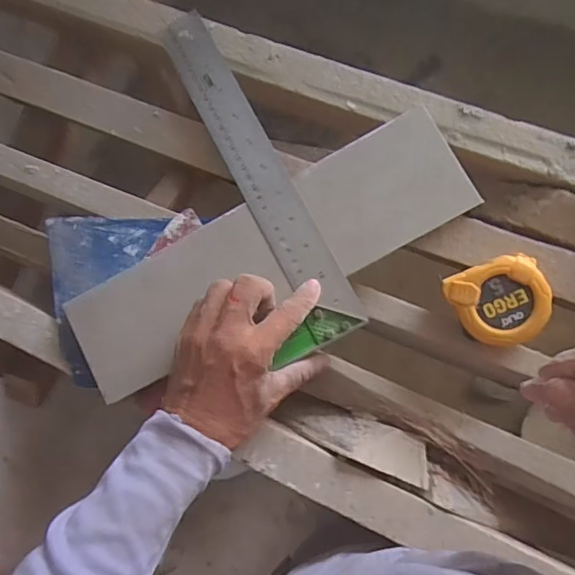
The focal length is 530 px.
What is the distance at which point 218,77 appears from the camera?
0.45 meters

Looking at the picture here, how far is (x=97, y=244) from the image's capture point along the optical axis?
464 millimetres

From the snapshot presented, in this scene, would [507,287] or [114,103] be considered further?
[114,103]

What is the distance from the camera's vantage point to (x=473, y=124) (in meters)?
0.43

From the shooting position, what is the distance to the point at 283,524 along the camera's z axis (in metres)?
1.22

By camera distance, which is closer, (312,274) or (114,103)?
(312,274)

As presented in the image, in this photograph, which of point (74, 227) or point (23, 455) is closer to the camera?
point (74, 227)

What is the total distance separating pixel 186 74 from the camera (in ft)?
1.46

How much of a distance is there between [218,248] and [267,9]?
1.08 m

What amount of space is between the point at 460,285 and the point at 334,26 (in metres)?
1.09

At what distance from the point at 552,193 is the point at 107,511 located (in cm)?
40.2

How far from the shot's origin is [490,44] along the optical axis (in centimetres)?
113.7

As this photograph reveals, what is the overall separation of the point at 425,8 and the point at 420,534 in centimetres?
114.2

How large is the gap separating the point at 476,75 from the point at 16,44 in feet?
3.08

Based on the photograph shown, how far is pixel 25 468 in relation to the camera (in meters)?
1.33

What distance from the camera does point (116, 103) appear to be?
46.7 centimetres

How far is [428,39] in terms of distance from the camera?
3.990ft

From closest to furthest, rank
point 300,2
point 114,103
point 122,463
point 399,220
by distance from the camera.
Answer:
1. point 122,463
2. point 399,220
3. point 114,103
4. point 300,2

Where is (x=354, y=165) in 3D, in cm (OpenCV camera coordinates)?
(5.5, -9.9, 42.6)

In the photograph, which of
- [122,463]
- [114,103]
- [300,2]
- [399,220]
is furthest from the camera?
[300,2]

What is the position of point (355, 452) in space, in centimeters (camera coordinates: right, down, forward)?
(5.4, 13.0, 41.5)

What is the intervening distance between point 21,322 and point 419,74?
3.672 ft

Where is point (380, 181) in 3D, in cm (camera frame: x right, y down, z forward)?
(7.5, -8.5, 42.2)
